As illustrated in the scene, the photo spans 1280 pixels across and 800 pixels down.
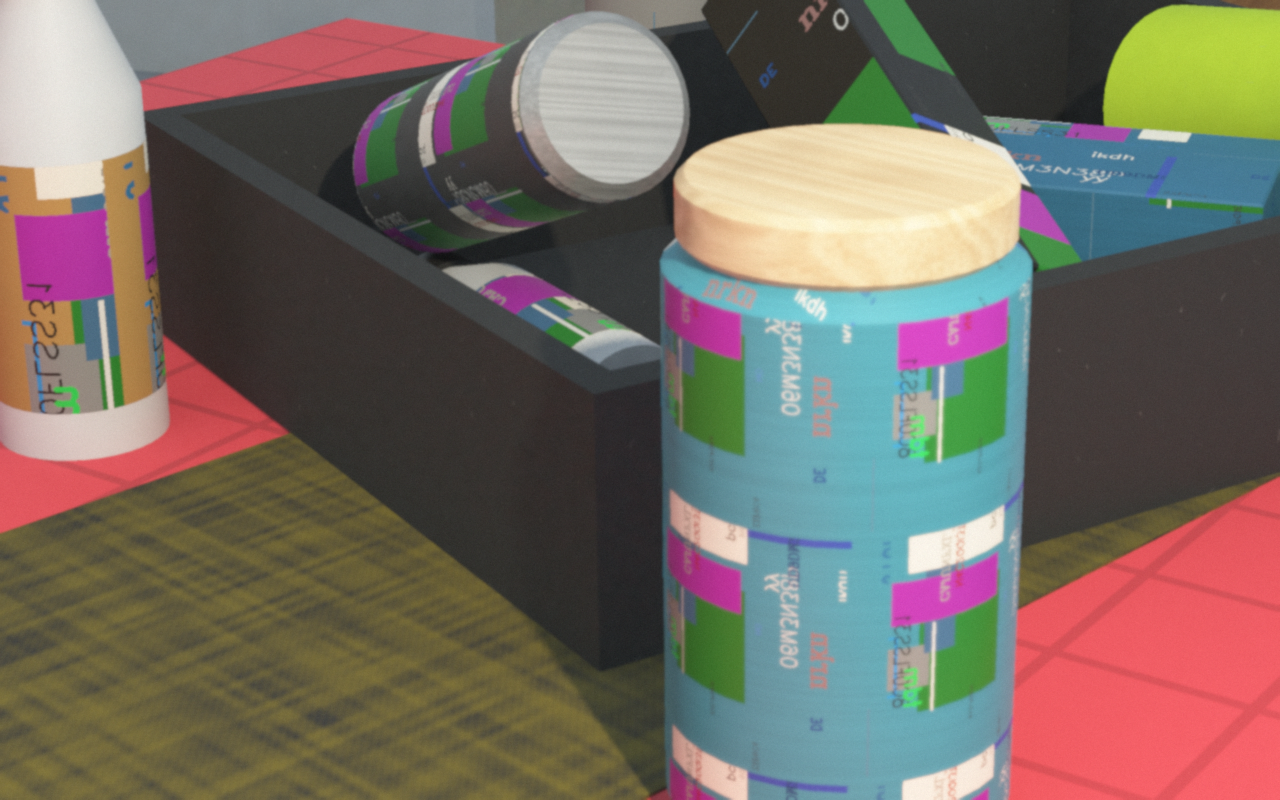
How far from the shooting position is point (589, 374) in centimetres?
65.1

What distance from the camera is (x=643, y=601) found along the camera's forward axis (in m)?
0.67

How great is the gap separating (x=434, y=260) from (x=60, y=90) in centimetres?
13.8

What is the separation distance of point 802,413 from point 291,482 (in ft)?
0.93

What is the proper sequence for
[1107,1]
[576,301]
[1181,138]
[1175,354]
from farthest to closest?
[1107,1] > [1181,138] > [576,301] > [1175,354]

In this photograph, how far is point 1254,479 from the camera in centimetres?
77.2

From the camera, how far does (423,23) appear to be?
14.384ft

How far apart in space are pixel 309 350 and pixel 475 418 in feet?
0.35

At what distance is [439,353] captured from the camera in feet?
2.33

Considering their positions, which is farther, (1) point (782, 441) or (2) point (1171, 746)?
(2) point (1171, 746)

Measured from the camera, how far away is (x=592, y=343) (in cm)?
75.9

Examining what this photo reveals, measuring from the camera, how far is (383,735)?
0.64 meters

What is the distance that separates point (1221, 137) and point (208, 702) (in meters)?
0.39

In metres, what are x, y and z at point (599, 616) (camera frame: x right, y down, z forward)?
(-0.010, 0.054, 0.661)

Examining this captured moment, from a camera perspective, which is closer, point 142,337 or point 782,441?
point 782,441

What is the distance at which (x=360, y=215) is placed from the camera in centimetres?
92.1

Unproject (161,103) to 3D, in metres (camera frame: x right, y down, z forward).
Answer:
(-0.211, -0.131, 1.173)

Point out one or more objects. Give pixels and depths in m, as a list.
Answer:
- jar (842, 466): 0.534 m
